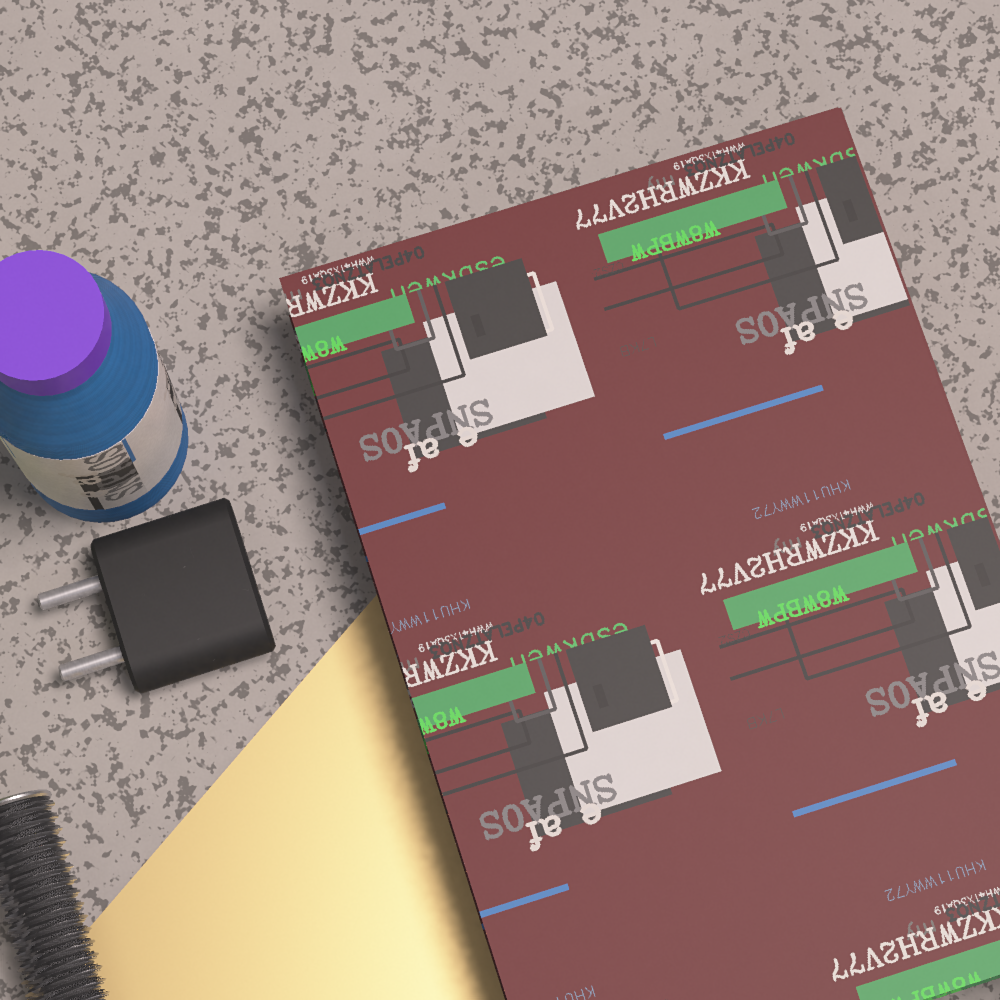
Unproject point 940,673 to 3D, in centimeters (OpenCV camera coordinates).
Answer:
(10.6, 4.2, 73.1)

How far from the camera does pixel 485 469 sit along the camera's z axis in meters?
0.743

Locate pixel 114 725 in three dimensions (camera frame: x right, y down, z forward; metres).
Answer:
(-0.097, 0.057, 0.763)

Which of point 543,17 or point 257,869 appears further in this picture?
point 543,17

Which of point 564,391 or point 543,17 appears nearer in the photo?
point 564,391

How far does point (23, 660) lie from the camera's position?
0.767 metres

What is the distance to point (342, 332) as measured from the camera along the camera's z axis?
75.1cm

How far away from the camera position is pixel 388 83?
0.801m

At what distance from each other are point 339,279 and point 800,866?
0.183 metres

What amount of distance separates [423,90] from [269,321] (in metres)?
0.075

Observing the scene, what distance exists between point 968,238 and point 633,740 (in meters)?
0.167

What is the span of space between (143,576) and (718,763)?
150mm

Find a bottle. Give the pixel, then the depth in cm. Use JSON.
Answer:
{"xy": [84, 391], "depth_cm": 68.5}

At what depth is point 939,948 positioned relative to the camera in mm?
716

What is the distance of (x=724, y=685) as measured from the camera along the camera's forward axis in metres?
0.730

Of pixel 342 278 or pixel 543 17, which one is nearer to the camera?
pixel 342 278

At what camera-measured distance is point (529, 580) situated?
73.7 cm

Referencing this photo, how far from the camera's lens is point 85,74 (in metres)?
0.803
